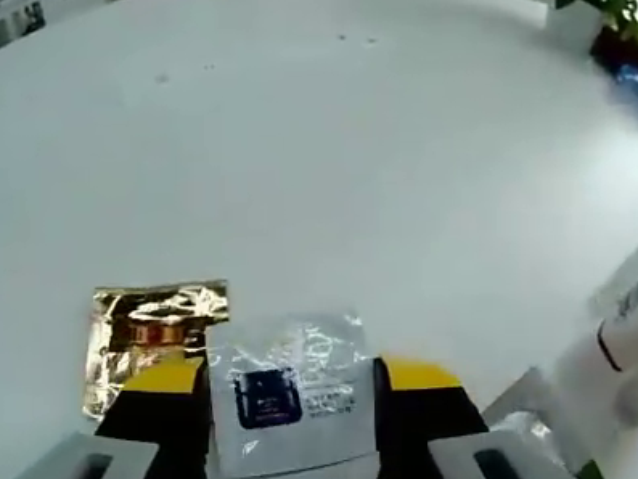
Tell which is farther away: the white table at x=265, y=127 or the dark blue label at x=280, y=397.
white table
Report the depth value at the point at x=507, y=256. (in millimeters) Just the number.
170
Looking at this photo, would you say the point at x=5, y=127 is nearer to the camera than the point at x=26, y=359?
No.
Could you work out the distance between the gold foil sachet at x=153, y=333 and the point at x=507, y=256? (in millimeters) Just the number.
183
